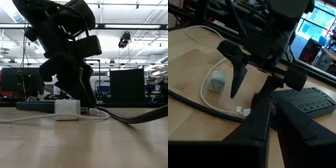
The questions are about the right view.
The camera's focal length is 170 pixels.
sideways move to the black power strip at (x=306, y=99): 123 millimetres right
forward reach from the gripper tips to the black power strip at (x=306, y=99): 302 millimetres
